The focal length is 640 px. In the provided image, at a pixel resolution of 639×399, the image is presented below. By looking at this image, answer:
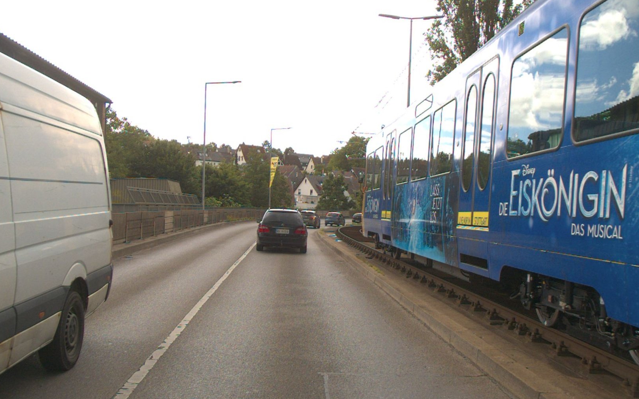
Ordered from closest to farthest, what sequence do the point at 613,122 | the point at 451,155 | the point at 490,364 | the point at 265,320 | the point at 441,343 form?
the point at 613,122, the point at 490,364, the point at 441,343, the point at 265,320, the point at 451,155

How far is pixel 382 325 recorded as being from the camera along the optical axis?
8491 mm

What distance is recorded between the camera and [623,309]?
4.88 metres

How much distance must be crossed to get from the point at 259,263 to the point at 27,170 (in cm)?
1291

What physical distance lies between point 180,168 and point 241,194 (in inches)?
392

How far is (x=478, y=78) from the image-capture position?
28.4ft

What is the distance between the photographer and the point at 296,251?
2327 cm

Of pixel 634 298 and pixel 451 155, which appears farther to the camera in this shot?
pixel 451 155

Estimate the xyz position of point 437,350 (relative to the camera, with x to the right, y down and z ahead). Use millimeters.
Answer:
(1294, 1582, 7034)

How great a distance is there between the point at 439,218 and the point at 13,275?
7378mm

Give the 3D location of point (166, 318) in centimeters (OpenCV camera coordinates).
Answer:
(-208, 155, 863)

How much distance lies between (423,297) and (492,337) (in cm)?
320

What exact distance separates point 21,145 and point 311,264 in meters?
13.7

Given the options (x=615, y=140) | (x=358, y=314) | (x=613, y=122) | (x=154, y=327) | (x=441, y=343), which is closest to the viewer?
(x=615, y=140)

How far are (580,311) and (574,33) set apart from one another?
2977 millimetres

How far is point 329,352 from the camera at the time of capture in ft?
22.5

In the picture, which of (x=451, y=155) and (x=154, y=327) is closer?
(x=154, y=327)

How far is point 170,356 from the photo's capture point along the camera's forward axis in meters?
6.49

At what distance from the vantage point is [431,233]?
11127 mm

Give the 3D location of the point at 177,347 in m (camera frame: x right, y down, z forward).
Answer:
(-1.53, 1.52, 6.84)

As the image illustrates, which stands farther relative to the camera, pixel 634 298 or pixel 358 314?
pixel 358 314

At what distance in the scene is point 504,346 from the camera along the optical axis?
6.42 m

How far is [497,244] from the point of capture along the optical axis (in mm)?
7690
